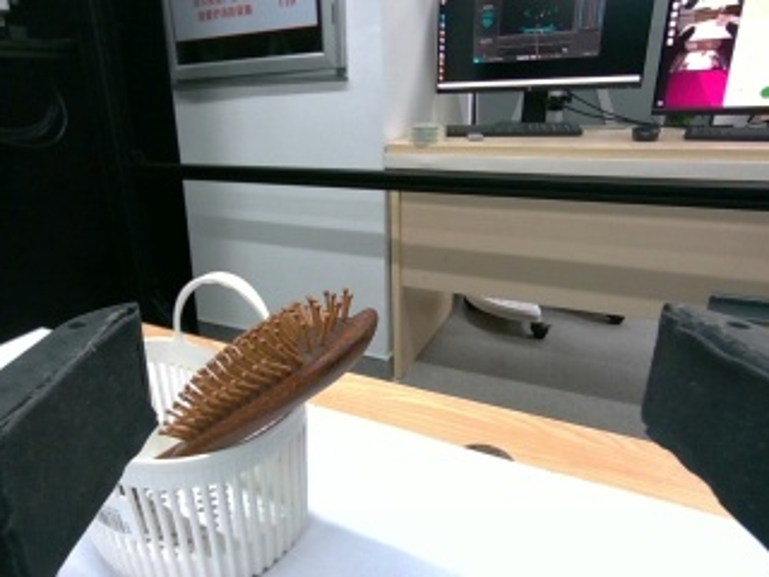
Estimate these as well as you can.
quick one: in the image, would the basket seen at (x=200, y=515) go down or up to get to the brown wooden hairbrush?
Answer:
up
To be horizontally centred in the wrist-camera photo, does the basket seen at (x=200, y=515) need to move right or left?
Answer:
right
